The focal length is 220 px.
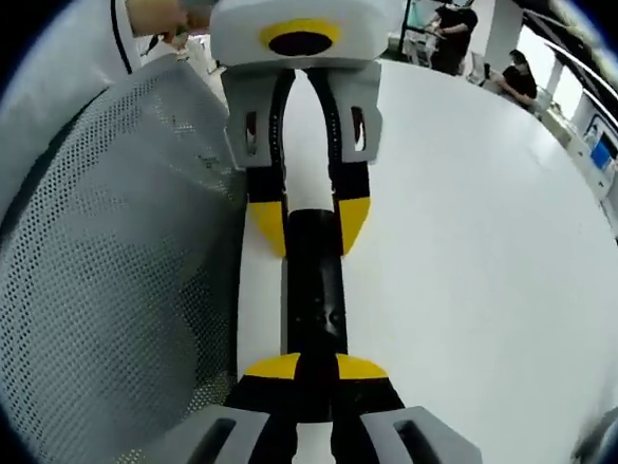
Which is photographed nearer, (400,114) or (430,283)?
(430,283)

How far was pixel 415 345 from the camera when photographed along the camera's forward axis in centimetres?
13.2

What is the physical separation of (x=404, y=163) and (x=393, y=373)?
21.4cm

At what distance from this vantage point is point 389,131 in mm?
270

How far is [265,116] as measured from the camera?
118mm

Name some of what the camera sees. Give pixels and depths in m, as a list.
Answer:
- white table [482, 251]: 0.169 m
- remote control [315, 293]: 0.149 m

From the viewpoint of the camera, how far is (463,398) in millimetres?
103

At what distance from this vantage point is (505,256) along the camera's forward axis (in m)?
0.165

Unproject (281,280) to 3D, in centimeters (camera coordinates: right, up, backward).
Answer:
(-2.0, -3.6, -16.2)

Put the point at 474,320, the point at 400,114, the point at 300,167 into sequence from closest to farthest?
the point at 474,320, the point at 300,167, the point at 400,114

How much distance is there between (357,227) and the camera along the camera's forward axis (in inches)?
6.06

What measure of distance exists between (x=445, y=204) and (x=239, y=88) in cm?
21.0

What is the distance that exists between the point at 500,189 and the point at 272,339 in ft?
1.063

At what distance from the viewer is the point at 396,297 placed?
5.98 inches

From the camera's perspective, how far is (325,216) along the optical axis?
0.599 ft

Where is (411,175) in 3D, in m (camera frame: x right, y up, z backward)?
(0.111, 0.063, -0.221)

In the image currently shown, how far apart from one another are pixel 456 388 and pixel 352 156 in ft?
0.604

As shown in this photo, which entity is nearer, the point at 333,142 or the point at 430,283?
the point at 333,142
